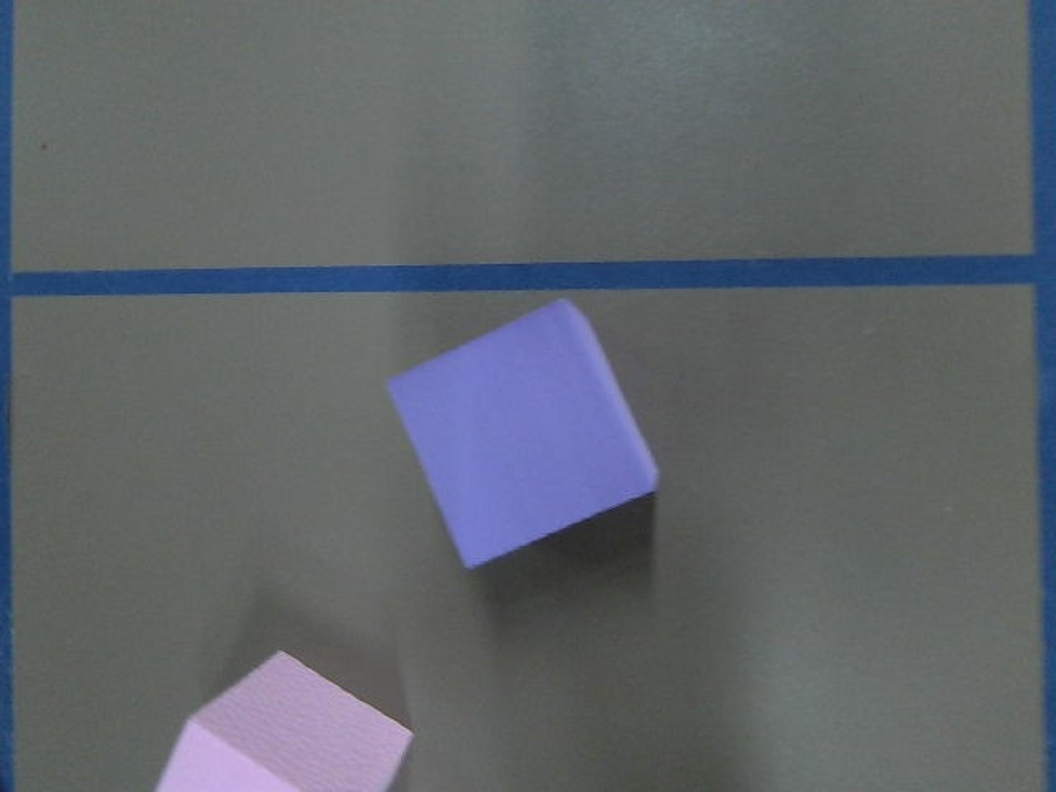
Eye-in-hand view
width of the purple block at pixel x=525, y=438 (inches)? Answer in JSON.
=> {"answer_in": 2.5}
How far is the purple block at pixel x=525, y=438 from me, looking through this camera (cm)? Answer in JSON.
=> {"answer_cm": 22.3}
